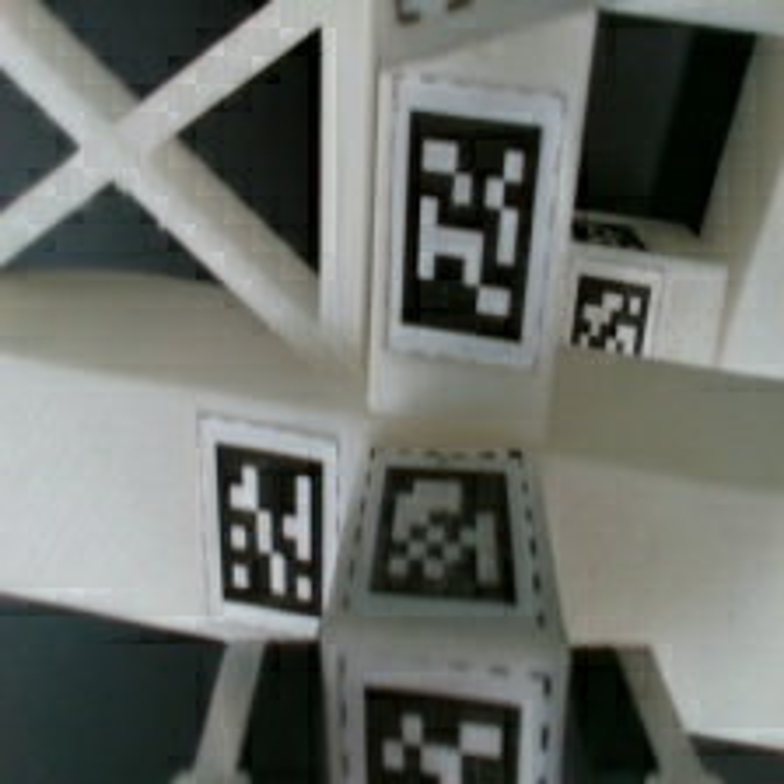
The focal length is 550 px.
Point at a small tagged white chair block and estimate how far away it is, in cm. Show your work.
Position in the image: (446, 649)
Endpoints: (327, 617), (558, 617)
Size in pixels = 558 - 327 = 231 px
Actual size ≈ 2.7 cm
Distance from the camera = focal length * actual size / size in pixels = 550 * 2.7 / 231 = 6.4 cm
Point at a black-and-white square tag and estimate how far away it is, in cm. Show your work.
Position in the image: (474, 166)
Endpoints: (392, 216), (546, 230)
Size in pixels = sqrt((546 - 392)^2 + (230 - 216)^2) = 155 px
Actual size ≈ 2.4 cm
Distance from the camera = focal length * actual size / size in pixels = 550 * 2.4 / 155 = 8.5 cm
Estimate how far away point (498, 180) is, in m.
0.08
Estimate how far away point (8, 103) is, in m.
0.19
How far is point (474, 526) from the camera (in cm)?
7.3
